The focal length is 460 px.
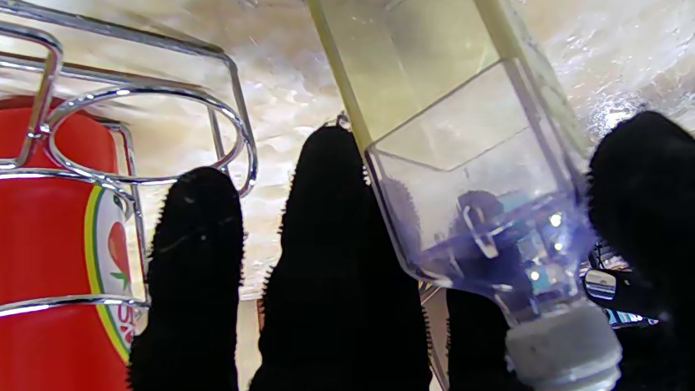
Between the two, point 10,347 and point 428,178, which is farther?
point 10,347

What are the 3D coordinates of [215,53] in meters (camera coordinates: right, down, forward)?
(-0.043, -0.047, 0.157)

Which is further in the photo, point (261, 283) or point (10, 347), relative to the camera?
point (261, 283)

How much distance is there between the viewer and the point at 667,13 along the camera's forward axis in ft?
0.658

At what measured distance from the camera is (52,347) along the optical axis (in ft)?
0.431

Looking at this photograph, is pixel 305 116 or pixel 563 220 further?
pixel 305 116

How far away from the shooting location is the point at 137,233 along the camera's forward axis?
0.568 feet

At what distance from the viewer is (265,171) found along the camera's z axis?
0.251 metres

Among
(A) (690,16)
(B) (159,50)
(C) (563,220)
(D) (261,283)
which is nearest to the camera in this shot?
(C) (563,220)

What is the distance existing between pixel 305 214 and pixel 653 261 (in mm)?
61

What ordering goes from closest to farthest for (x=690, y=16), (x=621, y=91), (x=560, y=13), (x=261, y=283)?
(x=560, y=13)
(x=690, y=16)
(x=621, y=91)
(x=261, y=283)

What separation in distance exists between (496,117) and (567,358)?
0.047 metres

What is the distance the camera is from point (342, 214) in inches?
3.58

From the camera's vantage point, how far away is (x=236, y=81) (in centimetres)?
16.1

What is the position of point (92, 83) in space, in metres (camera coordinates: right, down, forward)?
(-0.081, -0.036, 0.158)

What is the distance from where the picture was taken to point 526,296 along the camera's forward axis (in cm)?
8.3

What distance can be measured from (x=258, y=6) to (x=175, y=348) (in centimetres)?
10.4

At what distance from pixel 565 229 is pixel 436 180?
2.7 centimetres

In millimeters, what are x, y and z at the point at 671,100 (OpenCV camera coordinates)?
(233, -69, 303)

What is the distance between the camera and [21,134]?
152 mm

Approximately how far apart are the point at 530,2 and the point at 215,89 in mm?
125

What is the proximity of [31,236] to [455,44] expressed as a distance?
0.425 feet

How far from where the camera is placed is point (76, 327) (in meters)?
0.137
